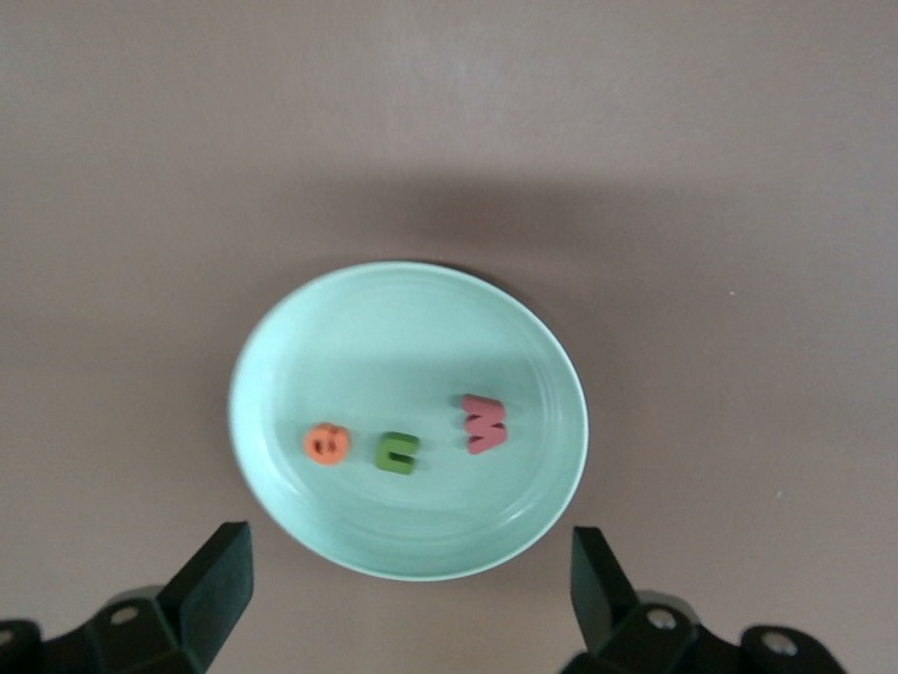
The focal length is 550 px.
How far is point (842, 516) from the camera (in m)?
0.327
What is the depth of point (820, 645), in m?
0.096
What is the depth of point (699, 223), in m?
0.277
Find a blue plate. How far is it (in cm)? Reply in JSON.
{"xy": [375, 350], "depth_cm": 30.9}
